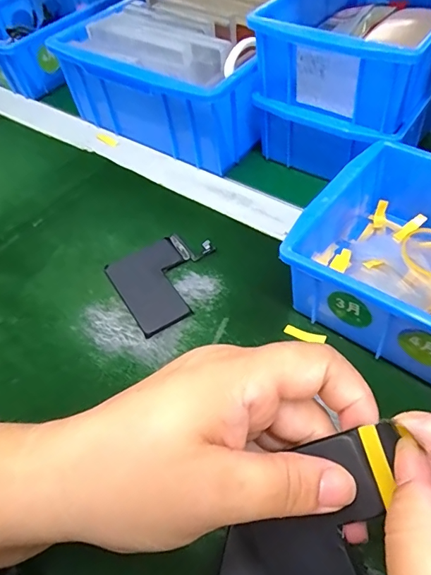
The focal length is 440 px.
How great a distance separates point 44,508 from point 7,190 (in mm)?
357

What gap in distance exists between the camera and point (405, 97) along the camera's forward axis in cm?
31.1

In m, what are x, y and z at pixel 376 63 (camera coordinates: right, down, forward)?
(0.107, -0.148, 0.292)

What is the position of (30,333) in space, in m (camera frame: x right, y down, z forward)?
(-0.132, 0.033, 0.324)

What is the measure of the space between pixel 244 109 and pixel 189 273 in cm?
15.6

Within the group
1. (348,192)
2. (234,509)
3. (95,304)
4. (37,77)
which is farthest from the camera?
(37,77)

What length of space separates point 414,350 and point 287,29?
0.239 metres

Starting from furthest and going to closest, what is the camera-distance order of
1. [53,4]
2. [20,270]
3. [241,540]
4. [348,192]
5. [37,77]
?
[53,4]
[37,77]
[20,270]
[348,192]
[241,540]

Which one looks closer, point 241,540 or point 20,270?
point 241,540

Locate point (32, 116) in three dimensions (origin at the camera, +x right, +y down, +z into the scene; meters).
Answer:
(-0.223, -0.208, 0.563)

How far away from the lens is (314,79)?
33.6 centimetres

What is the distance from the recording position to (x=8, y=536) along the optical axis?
5.81 inches

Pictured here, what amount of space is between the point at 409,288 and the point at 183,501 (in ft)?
0.730

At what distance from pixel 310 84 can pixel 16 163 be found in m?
0.291

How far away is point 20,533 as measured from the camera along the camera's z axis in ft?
0.479

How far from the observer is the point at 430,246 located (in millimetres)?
312

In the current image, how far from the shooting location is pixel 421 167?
308 millimetres

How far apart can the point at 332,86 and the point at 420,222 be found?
121 mm

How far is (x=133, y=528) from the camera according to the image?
0.134m

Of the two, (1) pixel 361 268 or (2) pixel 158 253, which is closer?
(1) pixel 361 268

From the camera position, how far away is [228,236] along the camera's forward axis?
1.166 ft

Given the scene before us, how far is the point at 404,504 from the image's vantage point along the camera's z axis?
0.406 feet
